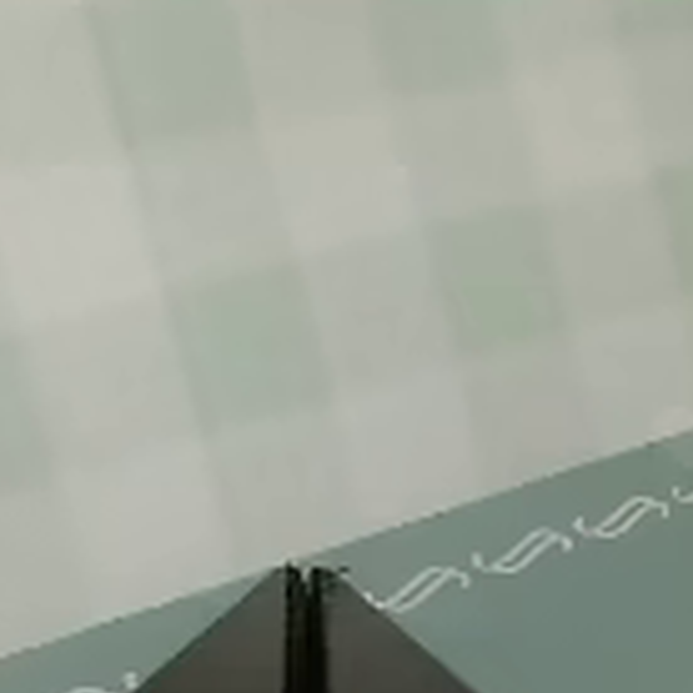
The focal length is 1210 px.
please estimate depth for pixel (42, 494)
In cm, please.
The depth is 31.0 centimetres.

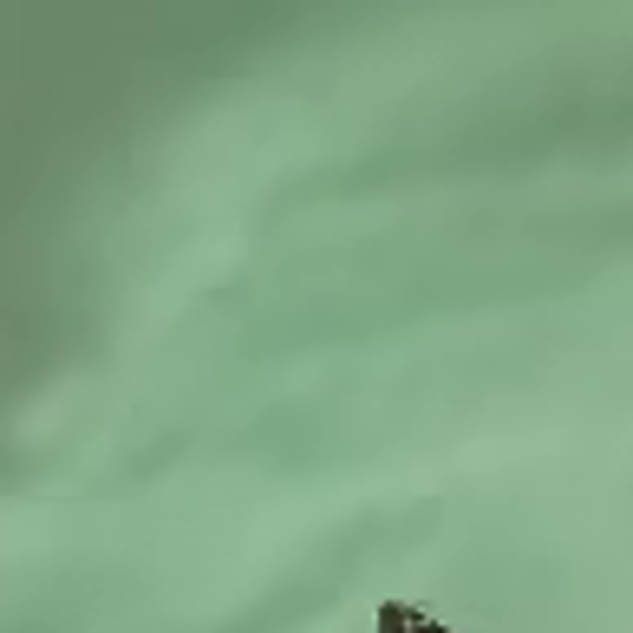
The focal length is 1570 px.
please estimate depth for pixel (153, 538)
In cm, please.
The depth is 23.3 centimetres.

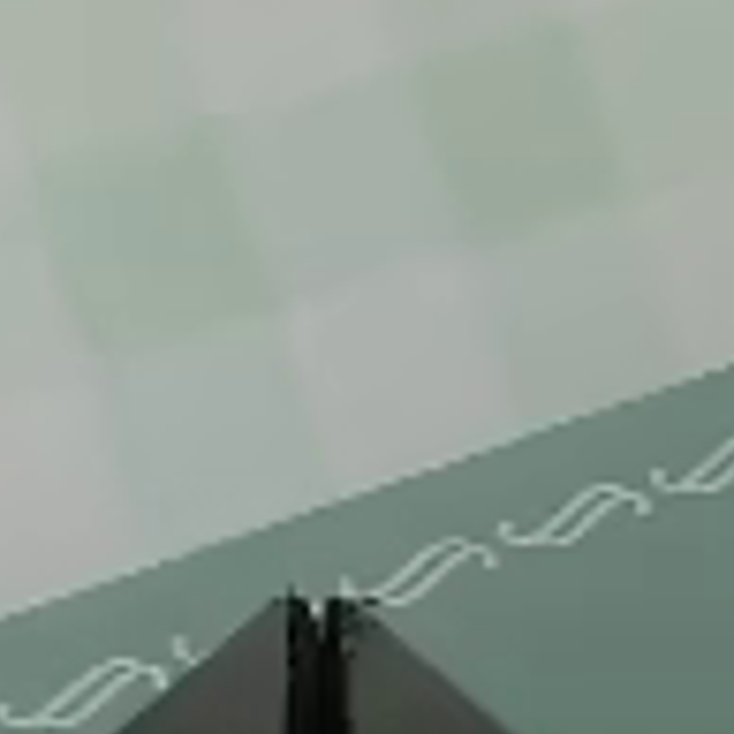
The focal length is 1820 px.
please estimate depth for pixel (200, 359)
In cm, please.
The depth is 35.1 centimetres.

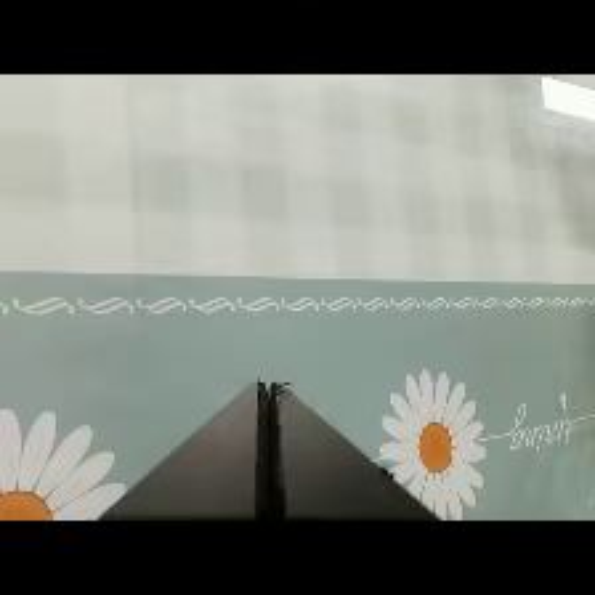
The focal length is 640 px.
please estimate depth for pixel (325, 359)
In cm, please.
The depth is 44.9 centimetres.

